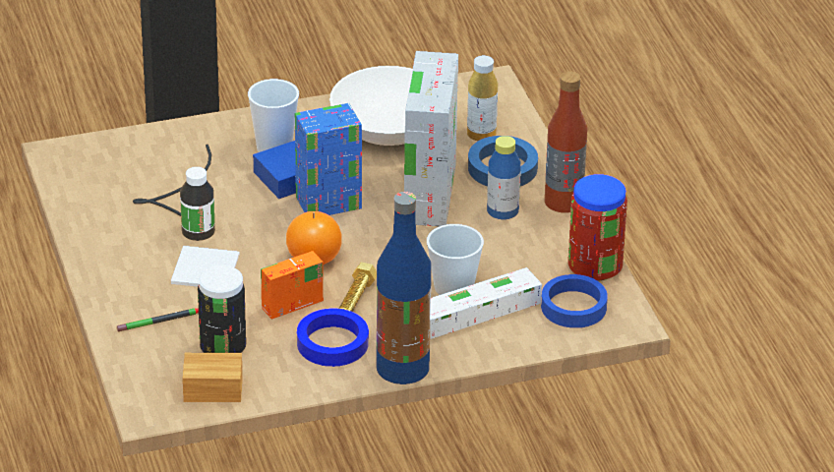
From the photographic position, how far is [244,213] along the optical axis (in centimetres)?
454.8

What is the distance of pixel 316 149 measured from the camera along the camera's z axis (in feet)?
14.645

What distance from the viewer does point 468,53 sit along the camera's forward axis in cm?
653.1

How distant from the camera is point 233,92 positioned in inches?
251.90

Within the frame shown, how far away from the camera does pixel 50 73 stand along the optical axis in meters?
6.449

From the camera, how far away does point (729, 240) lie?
6.005 m

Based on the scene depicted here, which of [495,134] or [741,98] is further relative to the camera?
[741,98]

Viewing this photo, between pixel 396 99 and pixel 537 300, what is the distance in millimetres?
548

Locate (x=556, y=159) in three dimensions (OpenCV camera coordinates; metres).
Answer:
(0.210, -0.115, 4.506)

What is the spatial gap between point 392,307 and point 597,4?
8.711 feet

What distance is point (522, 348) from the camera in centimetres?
429.9

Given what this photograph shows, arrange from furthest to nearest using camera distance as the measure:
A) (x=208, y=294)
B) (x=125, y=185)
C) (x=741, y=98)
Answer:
(x=741, y=98)
(x=125, y=185)
(x=208, y=294)

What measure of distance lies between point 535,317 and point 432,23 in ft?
7.706

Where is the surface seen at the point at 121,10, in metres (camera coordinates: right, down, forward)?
(-0.659, -0.504, 6.651)

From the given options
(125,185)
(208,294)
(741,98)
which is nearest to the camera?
(208,294)

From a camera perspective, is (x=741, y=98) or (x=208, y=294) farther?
(x=741, y=98)

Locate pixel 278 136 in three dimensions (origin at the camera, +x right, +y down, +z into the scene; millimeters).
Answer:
(-215, -155, 4634)

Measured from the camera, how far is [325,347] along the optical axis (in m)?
4.257

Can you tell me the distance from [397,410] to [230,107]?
1.049 m

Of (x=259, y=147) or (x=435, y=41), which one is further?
(x=435, y=41)

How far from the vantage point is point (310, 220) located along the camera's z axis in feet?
14.465

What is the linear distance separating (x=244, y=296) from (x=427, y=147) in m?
0.400

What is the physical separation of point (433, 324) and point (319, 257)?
8.74 inches
